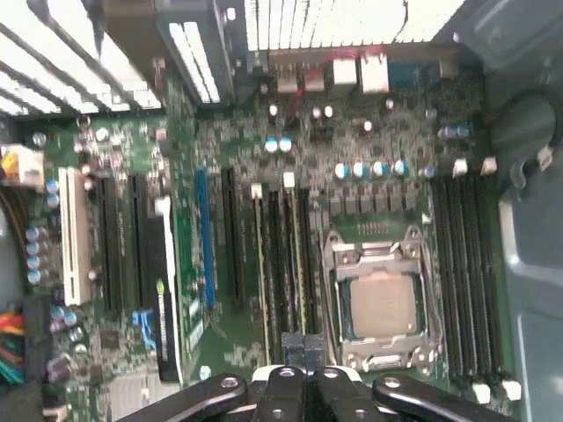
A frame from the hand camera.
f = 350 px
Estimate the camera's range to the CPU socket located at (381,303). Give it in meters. It's roughly 0.232m from the lens.
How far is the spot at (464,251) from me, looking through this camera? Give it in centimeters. Roughly 24.3cm.
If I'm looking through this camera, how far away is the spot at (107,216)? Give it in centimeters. Approximately 22.8cm.
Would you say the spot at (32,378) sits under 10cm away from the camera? No
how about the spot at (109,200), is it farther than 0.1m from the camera Yes
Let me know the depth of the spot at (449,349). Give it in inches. Roughly 9.3in.
